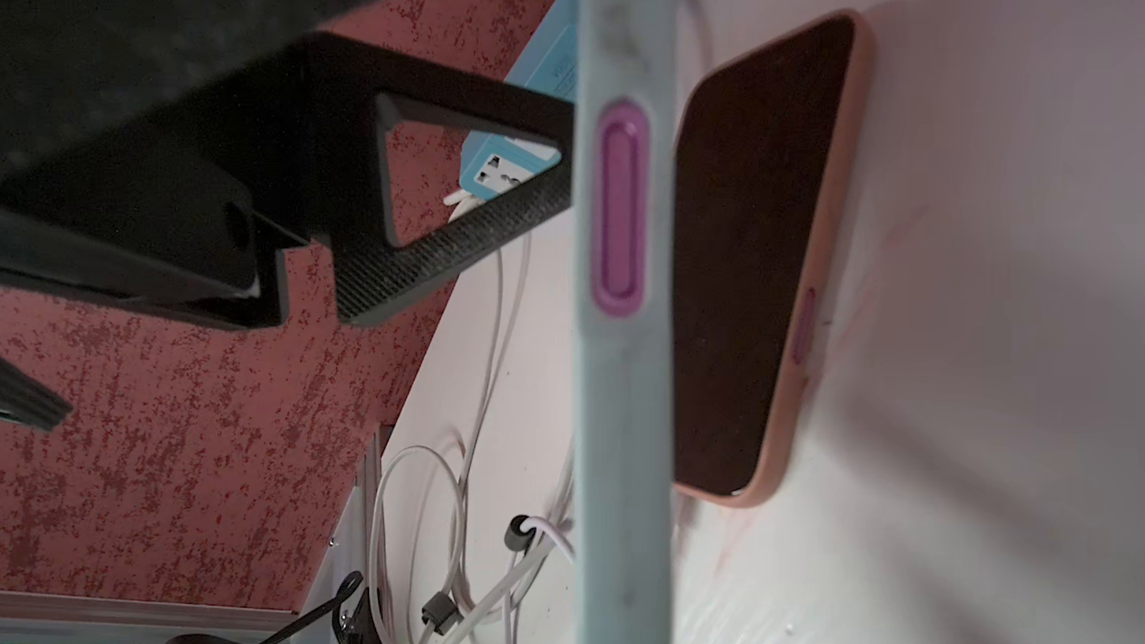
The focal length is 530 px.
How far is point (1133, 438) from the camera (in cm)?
9.5
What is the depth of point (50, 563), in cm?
56.4
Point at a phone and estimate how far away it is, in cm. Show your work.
Position in the image: (767, 140)
Edge pixels: (694, 495), (789, 34)
Apparent size = √((789 - 694)² + (495 - 34)²) = 471 px
Real size ≈ 14.9 cm
Distance = focal length × real size / apparent size = 530 × 14.9 / 471 = 16.8 cm
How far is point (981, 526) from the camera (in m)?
0.110
